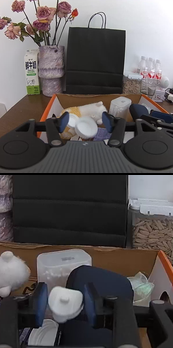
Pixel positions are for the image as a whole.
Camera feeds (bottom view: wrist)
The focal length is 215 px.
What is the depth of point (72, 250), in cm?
27.7
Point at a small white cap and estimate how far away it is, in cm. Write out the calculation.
Position in the image: (65, 302)
Edge pixels: (65, 287), (65, 322)
Size in pixels = 322 - 287 = 35 px
Actual size ≈ 2.1 cm
Distance from the camera = focal length × actual size / size in pixels = 215 × 2.1 / 35 = 12.9 cm
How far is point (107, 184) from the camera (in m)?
0.397
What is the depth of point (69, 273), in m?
0.239
